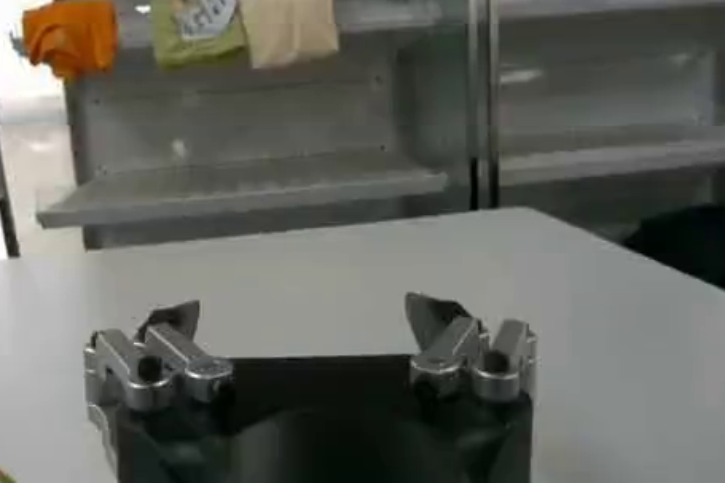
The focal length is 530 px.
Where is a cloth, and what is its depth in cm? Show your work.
Position in the image: (289, 15)
Edges: (245, 31), (333, 19)
Size in pixels = sqrt((333 - 245)^2 + (31 - 19)^2) = 89 px
True size ≈ 18.6 cm
Depth = focal length * true size / size in pixels = 530 * 18.6 / 89 = 110.8 cm
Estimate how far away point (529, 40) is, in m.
1.467
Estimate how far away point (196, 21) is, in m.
1.083
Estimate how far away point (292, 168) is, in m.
1.360
